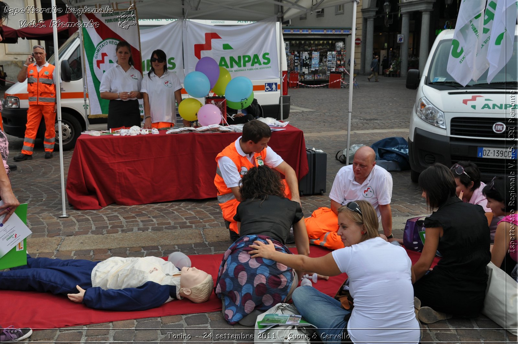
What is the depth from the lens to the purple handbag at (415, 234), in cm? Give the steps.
Opposite edges: (417, 216), (416, 251)
Real size across the line of sight ≈ 34.2 cm
Size in the image = √((417 - 416)² + (251 - 216)²) = 35 px
Focal length ≈ 460 px
Distance from the camera = focal length × real size / size in the image = 460 × 34.2 / 35 = 449.5 cm
